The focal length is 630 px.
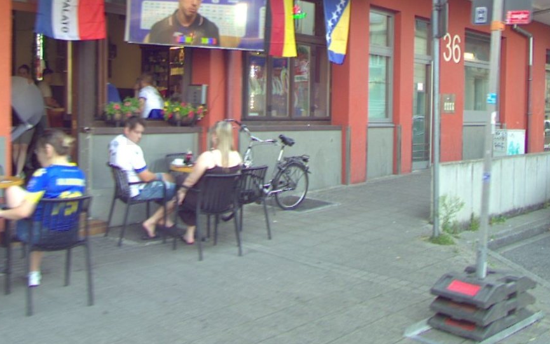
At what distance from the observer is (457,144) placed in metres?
13.8

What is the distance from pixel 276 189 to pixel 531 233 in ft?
11.8

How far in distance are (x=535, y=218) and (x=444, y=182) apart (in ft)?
6.84

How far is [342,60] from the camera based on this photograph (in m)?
9.94

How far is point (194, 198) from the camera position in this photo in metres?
6.21

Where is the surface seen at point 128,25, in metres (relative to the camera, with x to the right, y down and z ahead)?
(-1.76, -1.68, 7.32)

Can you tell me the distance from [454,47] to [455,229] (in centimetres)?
621

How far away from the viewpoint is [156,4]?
24.8 ft

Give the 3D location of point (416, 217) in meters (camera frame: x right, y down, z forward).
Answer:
(1.77, 0.55, 8.28)

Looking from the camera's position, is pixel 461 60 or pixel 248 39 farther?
pixel 461 60

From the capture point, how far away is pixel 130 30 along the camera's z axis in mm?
7489

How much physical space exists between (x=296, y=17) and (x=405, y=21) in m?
2.23

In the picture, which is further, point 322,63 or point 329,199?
point 322,63

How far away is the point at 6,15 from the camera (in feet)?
19.9

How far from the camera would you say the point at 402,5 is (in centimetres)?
1181

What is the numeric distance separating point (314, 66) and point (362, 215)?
10.2 feet

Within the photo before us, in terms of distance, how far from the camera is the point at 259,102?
399 inches

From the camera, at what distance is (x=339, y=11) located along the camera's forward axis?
984 cm

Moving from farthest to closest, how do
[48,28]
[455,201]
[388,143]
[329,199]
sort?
[388,143] → [329,199] → [455,201] → [48,28]

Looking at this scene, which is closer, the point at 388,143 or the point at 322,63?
the point at 322,63

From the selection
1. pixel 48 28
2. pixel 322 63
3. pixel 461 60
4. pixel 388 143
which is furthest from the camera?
pixel 461 60

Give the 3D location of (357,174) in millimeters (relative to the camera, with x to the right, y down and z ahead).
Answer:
(1372, 26, 10984)

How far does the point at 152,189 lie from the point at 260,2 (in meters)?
2.69
